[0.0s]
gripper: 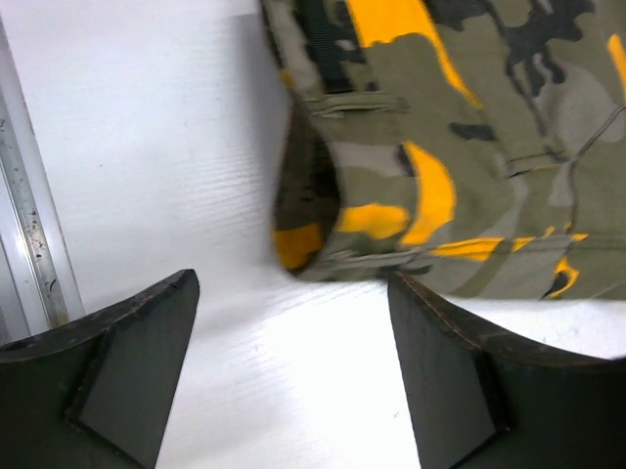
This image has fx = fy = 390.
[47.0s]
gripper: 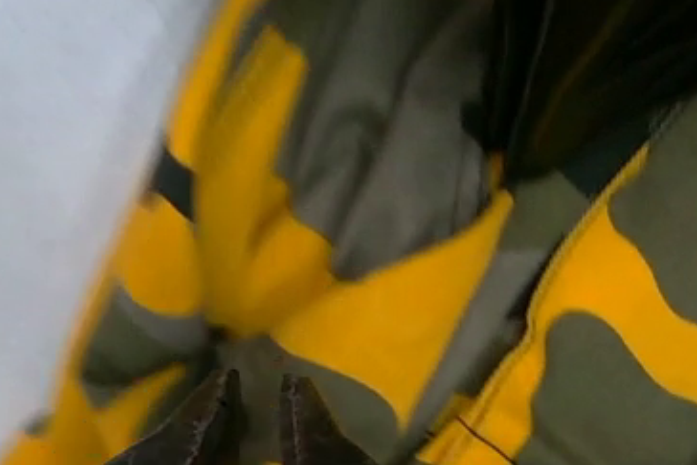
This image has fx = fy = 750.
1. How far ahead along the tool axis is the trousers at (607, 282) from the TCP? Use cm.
4.7 centimetres
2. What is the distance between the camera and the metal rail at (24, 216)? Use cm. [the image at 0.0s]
18.5 centimetres
